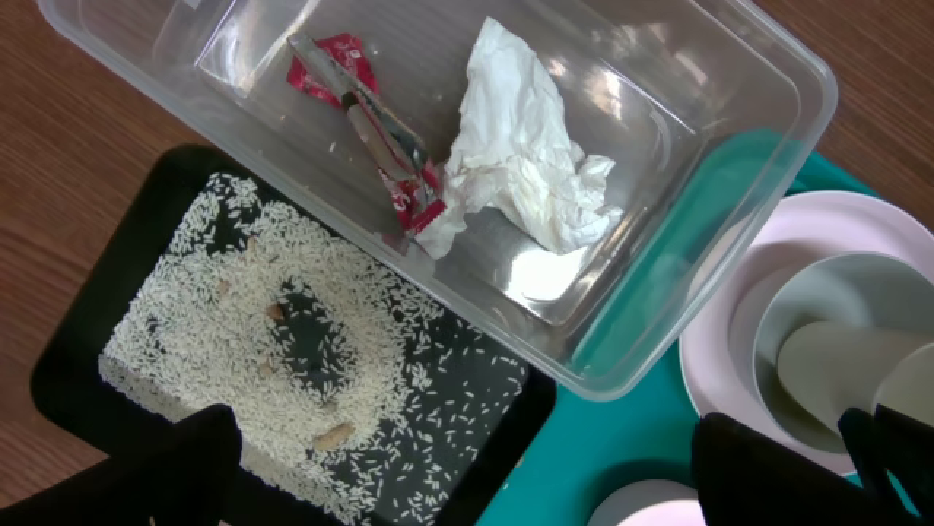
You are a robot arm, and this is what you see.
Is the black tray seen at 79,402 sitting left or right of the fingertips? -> left
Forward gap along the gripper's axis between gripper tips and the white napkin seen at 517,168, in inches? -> 7.5 inches
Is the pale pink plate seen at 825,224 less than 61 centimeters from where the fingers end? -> yes
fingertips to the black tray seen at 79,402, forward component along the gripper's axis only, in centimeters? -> 16.8 centimeters
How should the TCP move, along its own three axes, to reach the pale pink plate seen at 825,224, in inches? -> right by 9.2 inches, down by 1.6 inches and forward by 8.6 inches
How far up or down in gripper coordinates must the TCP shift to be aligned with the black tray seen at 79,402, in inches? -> down by 5.8 inches
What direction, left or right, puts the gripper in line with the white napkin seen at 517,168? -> right
